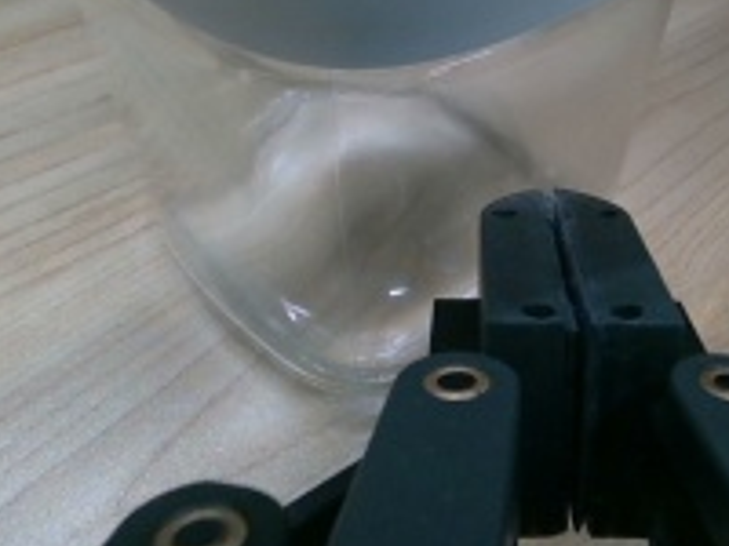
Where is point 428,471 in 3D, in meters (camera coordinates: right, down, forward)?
(0.005, 0.015, 0.063)

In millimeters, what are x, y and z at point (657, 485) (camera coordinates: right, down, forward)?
(29, 21, 78)

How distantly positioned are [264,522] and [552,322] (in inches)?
1.40

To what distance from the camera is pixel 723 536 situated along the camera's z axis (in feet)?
0.195

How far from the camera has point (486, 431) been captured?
0.067 meters

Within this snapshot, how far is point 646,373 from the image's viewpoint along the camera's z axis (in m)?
0.079

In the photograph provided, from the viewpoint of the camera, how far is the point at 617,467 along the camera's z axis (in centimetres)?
8.2

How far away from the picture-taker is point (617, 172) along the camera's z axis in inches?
8.69

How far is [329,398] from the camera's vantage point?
0.645ft

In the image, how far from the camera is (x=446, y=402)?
7.1cm

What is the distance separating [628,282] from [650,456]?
0.063 feet

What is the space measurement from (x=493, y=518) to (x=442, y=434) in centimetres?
1.1

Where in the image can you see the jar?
(337, 231)

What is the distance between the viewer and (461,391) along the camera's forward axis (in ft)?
0.248
